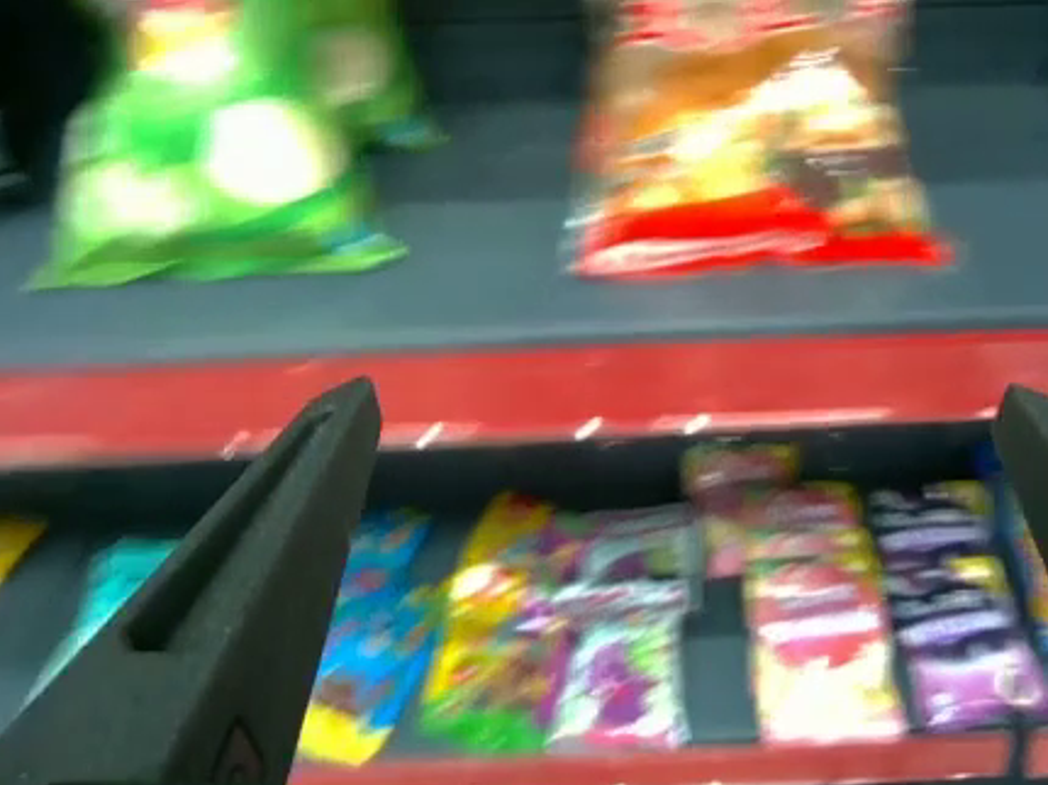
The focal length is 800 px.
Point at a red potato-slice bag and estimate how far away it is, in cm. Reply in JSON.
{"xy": [744, 162], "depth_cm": 38.2}
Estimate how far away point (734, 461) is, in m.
0.81
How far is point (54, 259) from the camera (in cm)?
42.2
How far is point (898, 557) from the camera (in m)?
0.75
